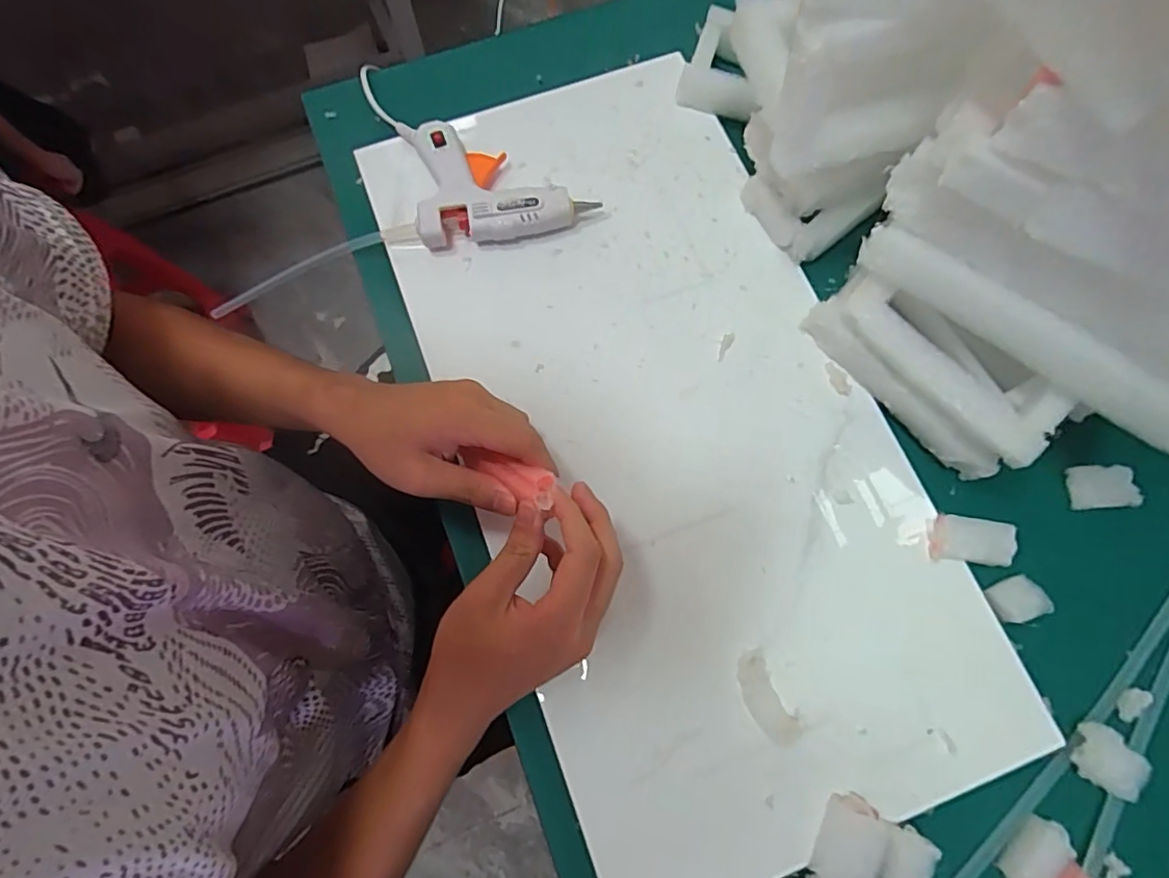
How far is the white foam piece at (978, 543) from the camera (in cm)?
39.2
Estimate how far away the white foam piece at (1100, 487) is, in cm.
41.3
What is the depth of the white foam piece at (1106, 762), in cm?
35.5
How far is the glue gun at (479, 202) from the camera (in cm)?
46.4
